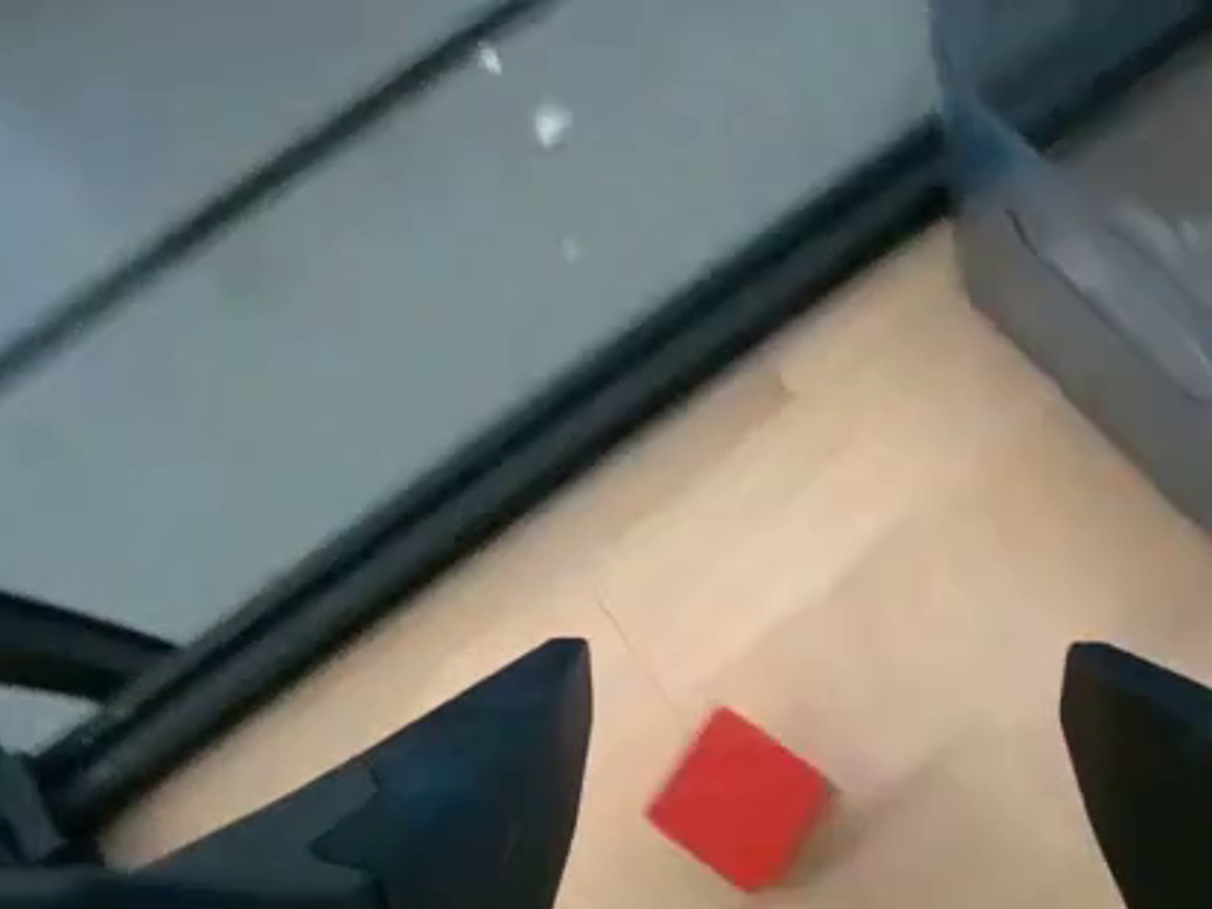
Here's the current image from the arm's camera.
gripper aperture needed for the red block?
a) 1.7 cm b) 3.0 cm
b)
please estimate depth for the red block
a) 32.7 cm b) 19.6 cm
b)
